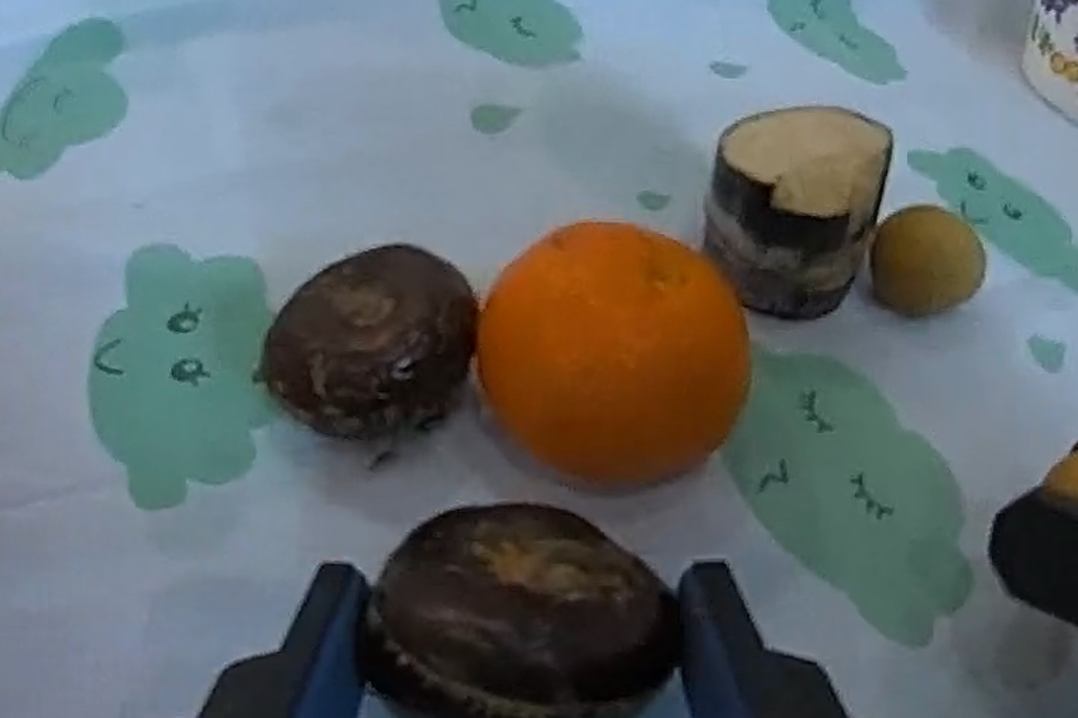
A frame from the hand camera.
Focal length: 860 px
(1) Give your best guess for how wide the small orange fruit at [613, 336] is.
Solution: Around 1.8in.
